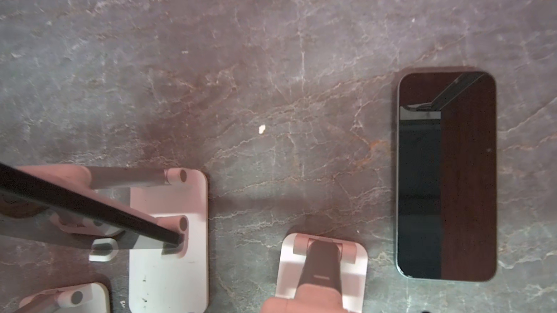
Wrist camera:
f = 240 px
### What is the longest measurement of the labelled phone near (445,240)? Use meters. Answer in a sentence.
I make the labelled phone near (445,240) about 0.147 metres.

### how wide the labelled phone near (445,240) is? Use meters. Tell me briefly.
Just about 0.070 metres.

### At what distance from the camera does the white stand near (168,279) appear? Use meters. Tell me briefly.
Roughly 0.194 metres.

